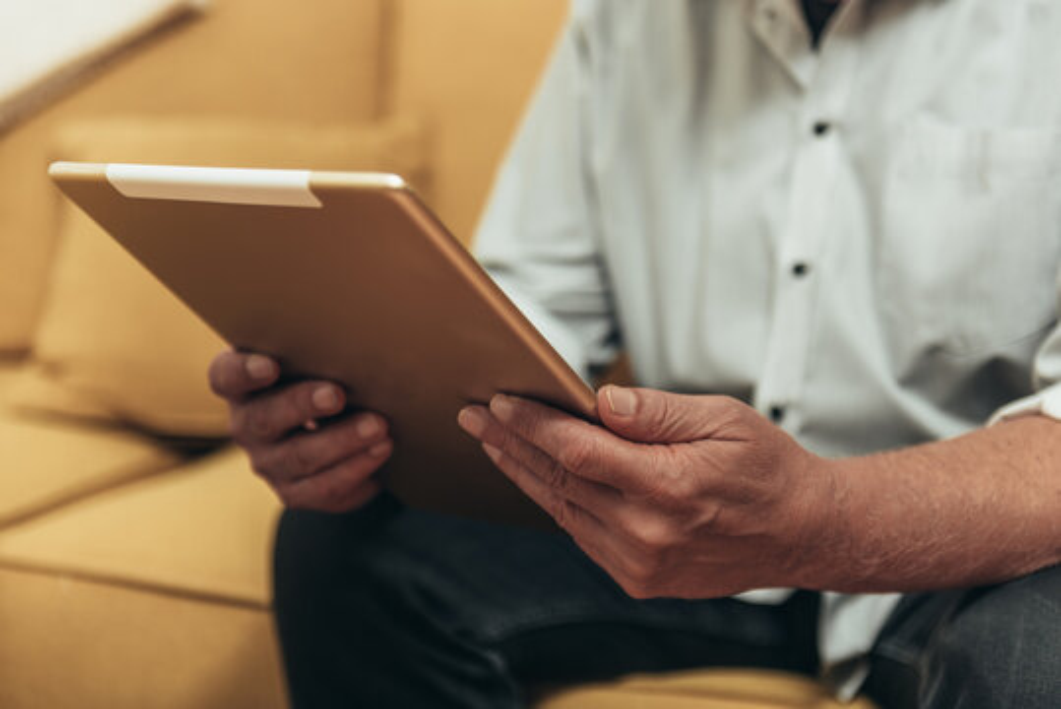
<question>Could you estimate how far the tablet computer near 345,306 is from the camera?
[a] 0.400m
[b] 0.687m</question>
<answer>b</answer>
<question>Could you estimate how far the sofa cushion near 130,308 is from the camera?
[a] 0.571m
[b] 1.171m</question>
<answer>b</answer>
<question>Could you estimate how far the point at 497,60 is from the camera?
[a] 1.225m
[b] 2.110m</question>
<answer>a</answer>
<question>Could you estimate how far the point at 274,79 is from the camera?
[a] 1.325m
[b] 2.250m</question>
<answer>a</answer>
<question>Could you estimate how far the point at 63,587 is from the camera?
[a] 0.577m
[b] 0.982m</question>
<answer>b</answer>
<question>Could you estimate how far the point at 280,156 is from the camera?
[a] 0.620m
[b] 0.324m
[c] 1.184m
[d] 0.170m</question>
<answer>c</answer>
